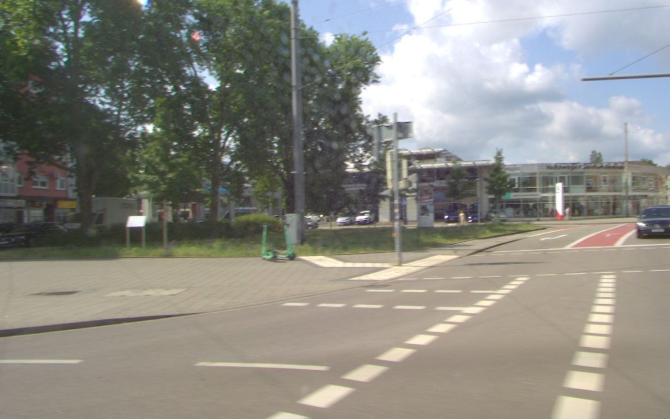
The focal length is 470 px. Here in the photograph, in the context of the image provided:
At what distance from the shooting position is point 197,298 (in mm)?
9907

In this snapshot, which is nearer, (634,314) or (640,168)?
(634,314)

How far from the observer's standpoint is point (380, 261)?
15990 mm

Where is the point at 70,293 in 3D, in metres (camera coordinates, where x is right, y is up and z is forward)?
(-5.80, -1.79, 10.96)

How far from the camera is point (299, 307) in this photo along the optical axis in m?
8.59

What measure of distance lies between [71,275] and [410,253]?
37.0 ft

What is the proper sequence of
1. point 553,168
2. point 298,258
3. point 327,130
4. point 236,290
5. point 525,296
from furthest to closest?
1. point 553,168
2. point 327,130
3. point 298,258
4. point 236,290
5. point 525,296

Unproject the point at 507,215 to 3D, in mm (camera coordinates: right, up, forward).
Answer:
(23380, -678, 62217)

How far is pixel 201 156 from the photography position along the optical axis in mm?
34722

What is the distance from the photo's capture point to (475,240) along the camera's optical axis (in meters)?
24.7

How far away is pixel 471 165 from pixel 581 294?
51.9 metres

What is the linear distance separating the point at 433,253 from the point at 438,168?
4470 centimetres

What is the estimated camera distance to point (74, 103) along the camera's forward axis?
25830mm

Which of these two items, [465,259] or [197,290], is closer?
[197,290]

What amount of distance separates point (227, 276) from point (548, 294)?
321 inches

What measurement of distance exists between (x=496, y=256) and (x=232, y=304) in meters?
11.8

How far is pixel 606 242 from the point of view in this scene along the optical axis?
70.7 feet

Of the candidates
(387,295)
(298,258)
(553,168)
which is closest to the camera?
(387,295)

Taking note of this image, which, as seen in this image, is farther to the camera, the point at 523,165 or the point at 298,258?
the point at 523,165

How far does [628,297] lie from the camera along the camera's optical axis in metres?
8.07

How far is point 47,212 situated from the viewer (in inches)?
1965

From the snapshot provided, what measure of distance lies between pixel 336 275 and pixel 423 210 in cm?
2704

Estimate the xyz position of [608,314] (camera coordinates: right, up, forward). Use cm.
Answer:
(410, -151, 674)
